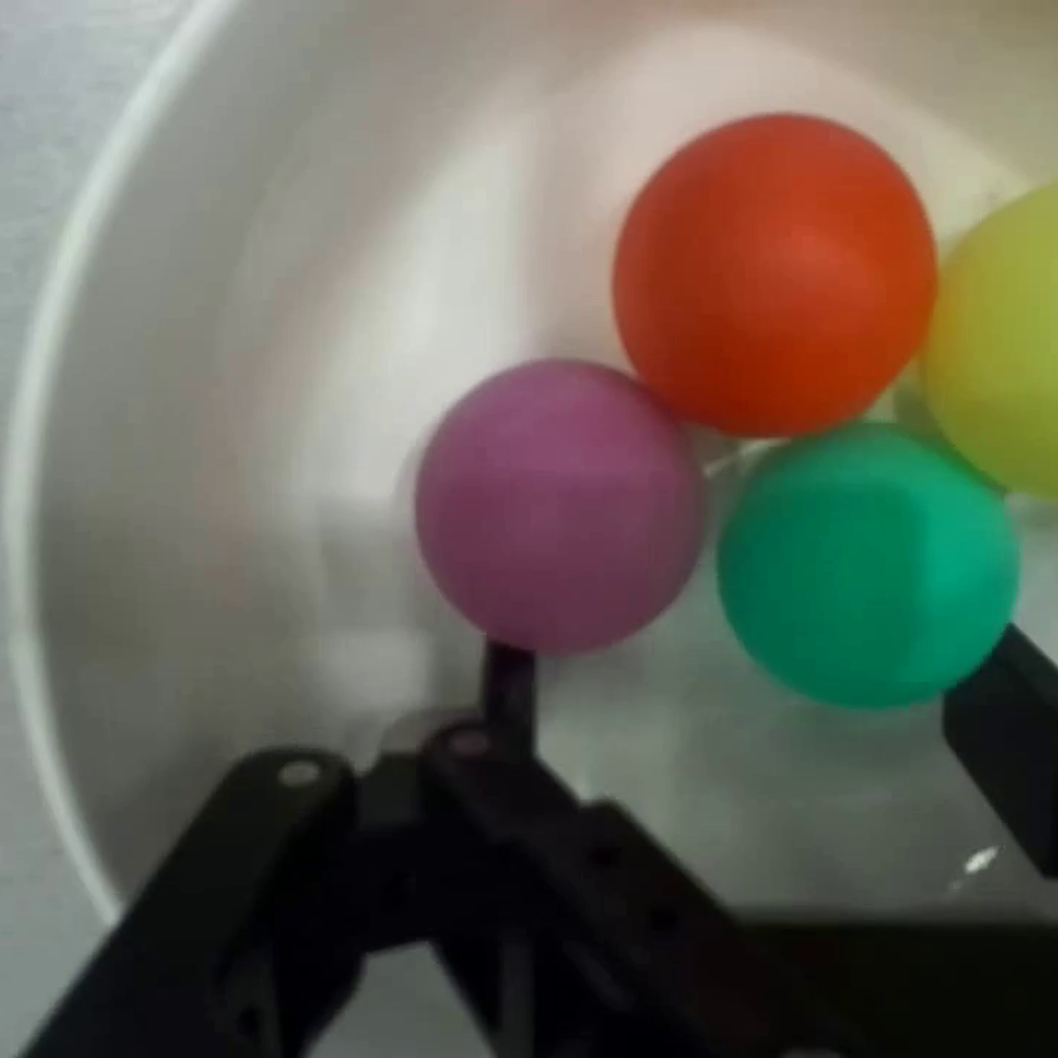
camera-frame move from the green ball seen at (869, 563) to the purple ball seen at (562, 507): 38mm to the left, 7mm up and 0mm forward
The direction the red ball seen at (776, 275) must move sideways to be horizontally centred in the image is left.
Vertical direction in the photo, the red ball seen at (776, 275) to the green ball seen at (869, 563): down.
